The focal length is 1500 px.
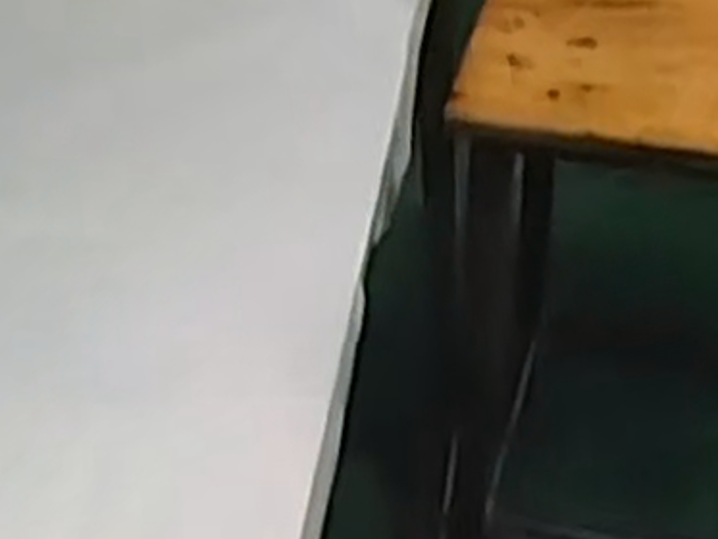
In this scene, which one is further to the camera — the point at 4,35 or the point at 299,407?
the point at 4,35

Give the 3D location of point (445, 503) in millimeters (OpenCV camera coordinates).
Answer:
(82, 221, 1410)

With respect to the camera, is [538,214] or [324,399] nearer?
[324,399]

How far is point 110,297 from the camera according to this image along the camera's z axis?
75.6 cm

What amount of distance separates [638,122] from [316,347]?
1.415ft

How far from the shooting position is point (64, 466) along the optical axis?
67.9 cm

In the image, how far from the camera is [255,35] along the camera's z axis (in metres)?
0.91

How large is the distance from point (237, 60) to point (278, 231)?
6.24 inches

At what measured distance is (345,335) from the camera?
71.4 centimetres

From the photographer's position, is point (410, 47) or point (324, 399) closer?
point (324, 399)

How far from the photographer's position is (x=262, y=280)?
0.75 metres

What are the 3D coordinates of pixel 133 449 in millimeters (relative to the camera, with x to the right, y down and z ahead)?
(-101, 81, 682)

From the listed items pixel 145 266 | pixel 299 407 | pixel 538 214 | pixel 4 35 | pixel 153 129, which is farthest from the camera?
pixel 538 214

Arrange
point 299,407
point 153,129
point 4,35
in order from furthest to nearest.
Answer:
point 4,35
point 153,129
point 299,407

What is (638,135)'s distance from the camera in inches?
40.94

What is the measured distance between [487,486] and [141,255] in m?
0.74

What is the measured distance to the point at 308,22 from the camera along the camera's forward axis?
908mm

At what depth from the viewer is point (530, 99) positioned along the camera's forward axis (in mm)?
1077

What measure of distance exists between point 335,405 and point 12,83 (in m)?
0.34

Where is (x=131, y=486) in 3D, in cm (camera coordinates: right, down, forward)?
(-9.9, 9.5, 66.3)

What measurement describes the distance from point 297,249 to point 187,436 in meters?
0.13

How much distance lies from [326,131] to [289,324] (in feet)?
0.48

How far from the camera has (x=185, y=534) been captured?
0.64 m
